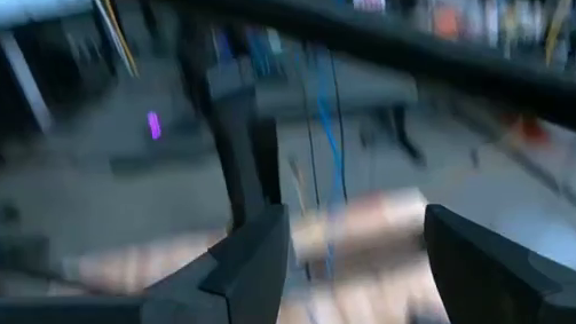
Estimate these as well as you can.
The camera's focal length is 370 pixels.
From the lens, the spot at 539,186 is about 80 in away.
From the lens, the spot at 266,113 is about 32 in away.
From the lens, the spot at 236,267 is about 3 in away.
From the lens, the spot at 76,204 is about 86 in away.
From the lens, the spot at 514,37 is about 77 in away.
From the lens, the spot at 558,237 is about 66 in away.
